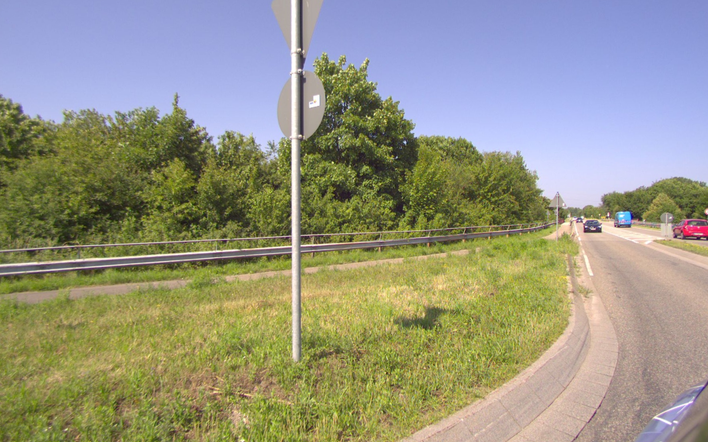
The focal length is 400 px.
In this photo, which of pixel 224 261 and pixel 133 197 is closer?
pixel 224 261

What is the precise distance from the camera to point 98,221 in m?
14.5

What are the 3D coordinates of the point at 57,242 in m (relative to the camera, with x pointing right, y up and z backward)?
(-9.78, -0.67, -12.95)

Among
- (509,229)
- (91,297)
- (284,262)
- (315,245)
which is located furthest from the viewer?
(509,229)

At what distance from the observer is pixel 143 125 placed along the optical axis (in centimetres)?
1842

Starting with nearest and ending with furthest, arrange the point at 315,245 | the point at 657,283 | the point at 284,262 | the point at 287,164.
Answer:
1. the point at 657,283
2. the point at 284,262
3. the point at 315,245
4. the point at 287,164

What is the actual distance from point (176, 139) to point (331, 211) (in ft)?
25.8

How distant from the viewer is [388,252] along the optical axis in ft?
62.0

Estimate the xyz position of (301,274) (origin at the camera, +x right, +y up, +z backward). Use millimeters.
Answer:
(-1535, -1502, -11588)

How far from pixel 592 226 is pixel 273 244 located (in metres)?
43.2

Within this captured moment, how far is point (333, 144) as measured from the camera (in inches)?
926

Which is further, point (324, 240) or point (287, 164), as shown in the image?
point (287, 164)

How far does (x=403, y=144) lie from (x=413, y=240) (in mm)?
10055

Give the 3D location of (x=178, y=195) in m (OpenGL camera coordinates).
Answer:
(-7.32, 1.05, -16.46)

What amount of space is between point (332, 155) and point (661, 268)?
1685cm

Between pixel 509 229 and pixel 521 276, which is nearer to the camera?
pixel 521 276

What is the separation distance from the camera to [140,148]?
1792 centimetres

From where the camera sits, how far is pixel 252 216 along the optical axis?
16611 mm

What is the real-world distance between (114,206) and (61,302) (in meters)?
8.21

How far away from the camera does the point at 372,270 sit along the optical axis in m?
12.6

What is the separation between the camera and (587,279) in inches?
399

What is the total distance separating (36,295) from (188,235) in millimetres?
5072

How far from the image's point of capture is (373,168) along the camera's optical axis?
28537mm
